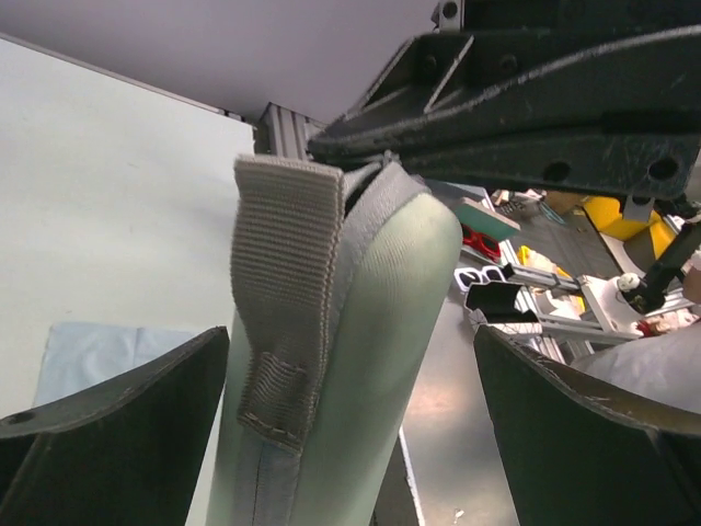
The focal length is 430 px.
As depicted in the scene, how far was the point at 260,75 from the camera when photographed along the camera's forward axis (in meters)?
0.739

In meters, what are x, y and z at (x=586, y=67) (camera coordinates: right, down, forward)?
(0.070, -0.060, 0.127)

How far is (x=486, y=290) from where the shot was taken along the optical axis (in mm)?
791

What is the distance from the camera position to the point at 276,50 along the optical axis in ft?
2.332

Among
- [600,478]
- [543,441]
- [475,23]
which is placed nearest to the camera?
[600,478]

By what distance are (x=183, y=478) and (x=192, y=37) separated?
2.362 feet

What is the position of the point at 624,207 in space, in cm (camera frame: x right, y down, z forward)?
(10.5, -2.3, 16.5)

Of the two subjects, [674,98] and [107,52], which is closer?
[674,98]

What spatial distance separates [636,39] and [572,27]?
2.1 cm

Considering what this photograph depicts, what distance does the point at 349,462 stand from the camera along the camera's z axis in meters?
0.116

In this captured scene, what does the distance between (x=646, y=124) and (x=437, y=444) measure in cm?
52.0

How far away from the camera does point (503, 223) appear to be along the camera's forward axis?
2.817ft

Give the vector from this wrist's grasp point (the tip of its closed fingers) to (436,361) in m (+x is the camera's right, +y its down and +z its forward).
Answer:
(0.128, 0.127, 0.506)

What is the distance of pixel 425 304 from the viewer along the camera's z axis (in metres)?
0.107

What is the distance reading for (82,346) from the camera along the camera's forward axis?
406mm

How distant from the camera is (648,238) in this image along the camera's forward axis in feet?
12.244

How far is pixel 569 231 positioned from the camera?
346.6 centimetres

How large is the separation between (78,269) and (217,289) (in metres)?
0.147

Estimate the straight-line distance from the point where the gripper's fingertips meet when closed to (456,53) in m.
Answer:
0.101

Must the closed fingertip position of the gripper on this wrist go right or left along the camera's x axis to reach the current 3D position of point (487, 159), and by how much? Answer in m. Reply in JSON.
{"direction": "right", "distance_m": 0.045}

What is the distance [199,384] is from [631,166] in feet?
0.503

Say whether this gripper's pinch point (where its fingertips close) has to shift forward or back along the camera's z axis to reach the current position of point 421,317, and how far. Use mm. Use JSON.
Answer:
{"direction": "back", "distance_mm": 41}

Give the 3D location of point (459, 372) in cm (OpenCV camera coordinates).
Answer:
(16.5, 16.6, 67.0)

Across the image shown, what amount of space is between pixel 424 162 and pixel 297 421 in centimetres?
8.4

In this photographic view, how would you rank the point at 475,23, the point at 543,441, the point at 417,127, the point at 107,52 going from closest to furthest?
1. the point at 543,441
2. the point at 417,127
3. the point at 475,23
4. the point at 107,52

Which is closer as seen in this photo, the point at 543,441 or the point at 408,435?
the point at 543,441
